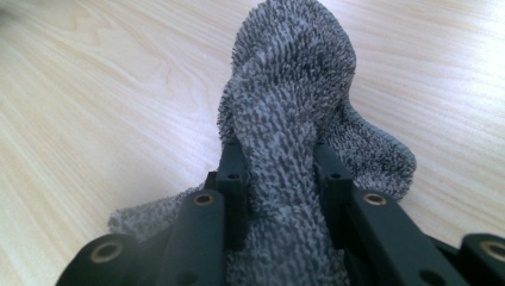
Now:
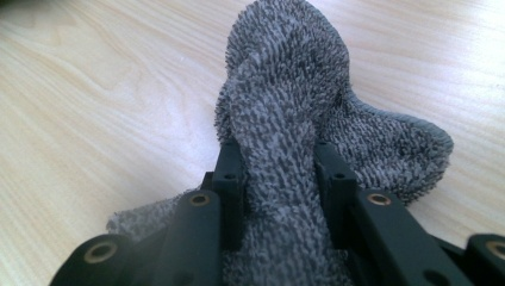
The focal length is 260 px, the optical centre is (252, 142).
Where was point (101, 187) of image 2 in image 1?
[142, 158]
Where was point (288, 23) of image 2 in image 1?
[298, 24]
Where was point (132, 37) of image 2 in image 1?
[158, 38]
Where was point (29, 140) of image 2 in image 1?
[80, 121]
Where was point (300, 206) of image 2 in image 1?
moved
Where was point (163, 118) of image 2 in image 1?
[191, 105]
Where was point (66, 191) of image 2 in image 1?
[113, 161]
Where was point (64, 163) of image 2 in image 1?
[110, 140]
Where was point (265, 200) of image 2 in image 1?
moved
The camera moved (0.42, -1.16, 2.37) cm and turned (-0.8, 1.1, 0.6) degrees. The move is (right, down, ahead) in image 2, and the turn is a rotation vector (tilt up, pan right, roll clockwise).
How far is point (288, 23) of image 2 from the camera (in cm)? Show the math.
Same point in image 1: (298, 24)
Lens distortion: small
With the camera's turn undone = (298, 24) rotated by (0.8, -1.1, -0.6) degrees = (292, 20)
Shift in x = 292 - 288 = 4 px, too small to triangulate
Depth by eye ≈ 9.1 cm
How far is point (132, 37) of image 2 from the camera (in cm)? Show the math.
Same point in image 1: (158, 38)
Lens distortion: small
With the camera's turn undone = (158, 38) rotated by (0.8, -1.1, -0.6) degrees = (151, 34)
Shift in x = 151 - 132 = 19 px
Pixels from centre = 151 - 252 = -101 px
Depth = (focal length × move right - pixels from centre × move ahead) / shift = (260 × 0.42 - (-101) × 2.37) / 19 = (109.2 - (-239.37)) / 19 = 348.57 / 19 = 18.3 cm
